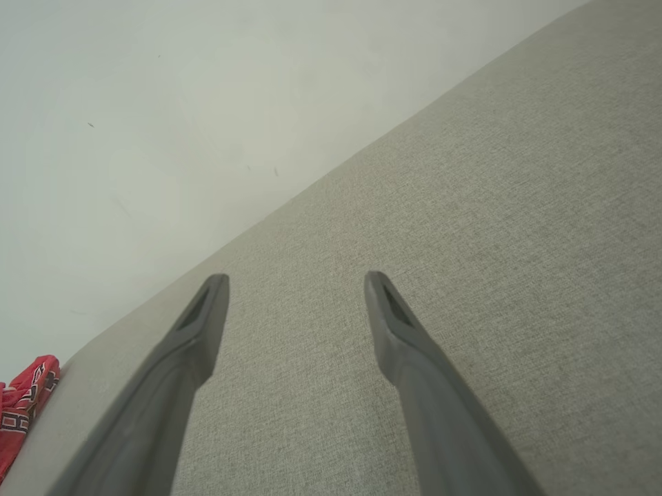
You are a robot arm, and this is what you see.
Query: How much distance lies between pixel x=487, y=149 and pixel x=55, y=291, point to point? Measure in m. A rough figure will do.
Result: The vector from pixel x=487, y=149 to pixel x=55, y=291 has a length of 0.91 meters.
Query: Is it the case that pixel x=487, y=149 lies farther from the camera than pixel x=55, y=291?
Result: No
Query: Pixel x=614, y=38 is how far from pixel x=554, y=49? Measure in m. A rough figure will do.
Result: Measured point to point, pixel x=554, y=49 and pixel x=614, y=38 are 0.05 meters apart.
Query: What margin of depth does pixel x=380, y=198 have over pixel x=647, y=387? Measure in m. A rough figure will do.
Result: Behind pixel x=647, y=387, at a greater camera distance, sits pixel x=380, y=198, by 0.18 meters.
